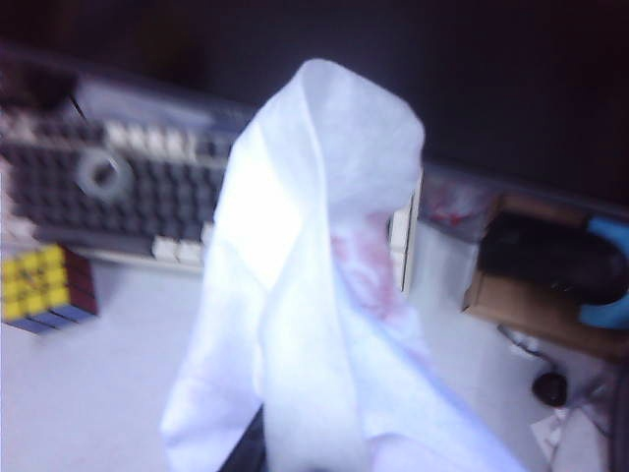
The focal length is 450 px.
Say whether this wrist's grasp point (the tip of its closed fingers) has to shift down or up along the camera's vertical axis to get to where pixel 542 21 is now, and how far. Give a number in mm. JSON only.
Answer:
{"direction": "up", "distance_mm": 134}

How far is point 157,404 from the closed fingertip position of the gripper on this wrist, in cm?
36.7

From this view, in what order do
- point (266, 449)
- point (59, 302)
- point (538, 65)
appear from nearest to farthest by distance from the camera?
1. point (266, 449)
2. point (538, 65)
3. point (59, 302)

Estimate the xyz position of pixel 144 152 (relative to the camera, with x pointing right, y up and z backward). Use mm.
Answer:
(-176, 82, -452)

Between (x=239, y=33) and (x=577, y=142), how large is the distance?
7.87 inches

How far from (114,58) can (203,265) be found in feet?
0.642

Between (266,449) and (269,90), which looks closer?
(266,449)

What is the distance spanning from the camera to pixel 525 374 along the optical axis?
1.379ft

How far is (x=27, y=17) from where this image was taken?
0.299 m

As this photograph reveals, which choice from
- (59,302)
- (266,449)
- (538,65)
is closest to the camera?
(266,449)

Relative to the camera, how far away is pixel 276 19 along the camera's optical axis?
0.246 m

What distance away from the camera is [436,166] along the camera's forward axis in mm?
288

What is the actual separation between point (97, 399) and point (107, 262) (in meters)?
0.134

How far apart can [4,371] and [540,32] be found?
50.7cm

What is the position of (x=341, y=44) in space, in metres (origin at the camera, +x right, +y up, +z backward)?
(0.012, 0.103, -0.244)

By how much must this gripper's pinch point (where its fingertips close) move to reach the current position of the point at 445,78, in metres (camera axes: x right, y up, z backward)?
(0.076, 0.121, -0.144)

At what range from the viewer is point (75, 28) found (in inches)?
11.62

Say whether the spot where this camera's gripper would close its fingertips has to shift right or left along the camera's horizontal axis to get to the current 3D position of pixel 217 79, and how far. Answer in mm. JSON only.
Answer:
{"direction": "left", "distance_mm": 57}

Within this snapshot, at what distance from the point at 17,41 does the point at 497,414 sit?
490 mm

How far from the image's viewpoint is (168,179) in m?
0.444

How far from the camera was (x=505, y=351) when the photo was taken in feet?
1.403

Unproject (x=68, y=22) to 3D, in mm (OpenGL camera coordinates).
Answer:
(-165, 139, -293)

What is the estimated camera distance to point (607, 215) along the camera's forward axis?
283mm

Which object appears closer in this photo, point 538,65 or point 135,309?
point 538,65

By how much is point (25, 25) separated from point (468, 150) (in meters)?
0.309

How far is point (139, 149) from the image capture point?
0.453 meters

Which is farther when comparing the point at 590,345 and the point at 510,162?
the point at 590,345
